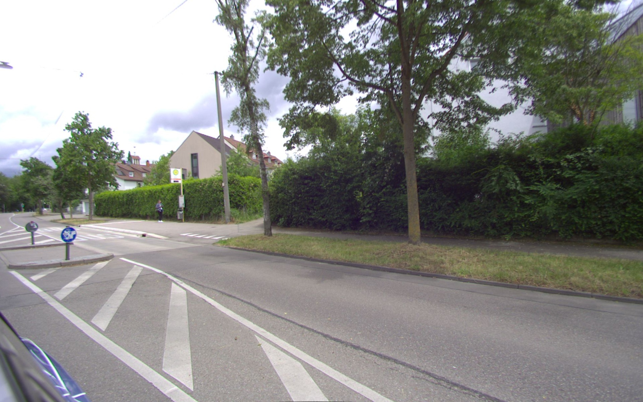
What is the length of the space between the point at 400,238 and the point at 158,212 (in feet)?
67.6

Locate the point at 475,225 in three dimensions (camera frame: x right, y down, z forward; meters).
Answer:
(5.11, 0.81, 10.75)

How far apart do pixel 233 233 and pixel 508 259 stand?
13996mm

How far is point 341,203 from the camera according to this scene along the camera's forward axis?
14137 millimetres

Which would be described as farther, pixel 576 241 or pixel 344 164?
pixel 344 164

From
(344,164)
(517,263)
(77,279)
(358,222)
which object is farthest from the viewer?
(358,222)

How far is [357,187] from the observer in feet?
45.4

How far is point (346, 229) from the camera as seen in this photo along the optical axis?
14.4 m

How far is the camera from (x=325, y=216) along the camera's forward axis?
588 inches

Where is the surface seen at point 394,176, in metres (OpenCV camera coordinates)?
(3.08, -0.89, 13.15)

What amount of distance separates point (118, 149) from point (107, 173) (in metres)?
2.86

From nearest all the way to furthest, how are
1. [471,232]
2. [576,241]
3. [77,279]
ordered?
[77,279], [576,241], [471,232]

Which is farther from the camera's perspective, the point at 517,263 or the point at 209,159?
the point at 209,159

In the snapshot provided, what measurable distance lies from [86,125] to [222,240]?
25.3 m

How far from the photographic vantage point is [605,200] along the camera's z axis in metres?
8.54

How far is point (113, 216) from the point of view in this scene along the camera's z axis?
3827cm

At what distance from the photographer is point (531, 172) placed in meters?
9.93

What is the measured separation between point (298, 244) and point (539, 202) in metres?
7.54

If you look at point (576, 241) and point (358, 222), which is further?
point (358, 222)

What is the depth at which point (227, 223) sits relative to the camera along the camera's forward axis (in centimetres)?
2034

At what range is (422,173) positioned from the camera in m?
12.6

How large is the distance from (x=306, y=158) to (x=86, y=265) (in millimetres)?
10270

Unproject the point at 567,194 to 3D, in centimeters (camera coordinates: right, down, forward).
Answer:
(685, -15, 913)
